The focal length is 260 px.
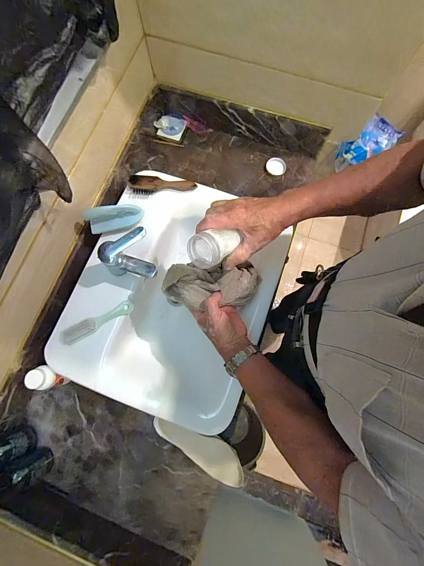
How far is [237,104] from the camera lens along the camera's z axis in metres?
0.73

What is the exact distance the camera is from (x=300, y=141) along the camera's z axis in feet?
2.50

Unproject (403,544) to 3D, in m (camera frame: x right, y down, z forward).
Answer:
(0.148, 0.202, 0.205)

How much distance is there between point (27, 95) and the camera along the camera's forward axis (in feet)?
1.32

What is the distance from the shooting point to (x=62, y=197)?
0.47 m

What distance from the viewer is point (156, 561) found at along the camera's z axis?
55.4cm

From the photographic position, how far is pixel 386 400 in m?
0.22

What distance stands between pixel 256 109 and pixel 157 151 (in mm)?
308

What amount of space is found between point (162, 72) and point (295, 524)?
159.9 cm

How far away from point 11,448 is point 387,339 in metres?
0.78

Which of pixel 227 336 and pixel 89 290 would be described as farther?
pixel 89 290

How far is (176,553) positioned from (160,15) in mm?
1182

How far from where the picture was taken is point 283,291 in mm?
1380

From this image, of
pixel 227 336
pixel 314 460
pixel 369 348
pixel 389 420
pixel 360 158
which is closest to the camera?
pixel 389 420

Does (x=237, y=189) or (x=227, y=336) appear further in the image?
(x=237, y=189)

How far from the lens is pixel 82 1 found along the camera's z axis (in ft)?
1.33

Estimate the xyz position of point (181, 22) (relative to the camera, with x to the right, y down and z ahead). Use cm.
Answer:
(-6.8, -57.9, 58.9)

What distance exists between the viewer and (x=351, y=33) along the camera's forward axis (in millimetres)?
527

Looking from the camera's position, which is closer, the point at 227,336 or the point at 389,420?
the point at 389,420

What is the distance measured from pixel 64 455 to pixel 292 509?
3.222ft

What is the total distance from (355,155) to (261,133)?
283mm

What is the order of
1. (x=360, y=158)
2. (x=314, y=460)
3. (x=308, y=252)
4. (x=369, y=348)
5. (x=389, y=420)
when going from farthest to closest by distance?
(x=308, y=252), (x=360, y=158), (x=314, y=460), (x=369, y=348), (x=389, y=420)

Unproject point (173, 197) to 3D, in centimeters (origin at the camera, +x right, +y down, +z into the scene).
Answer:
(-9.8, -21.7, 67.0)
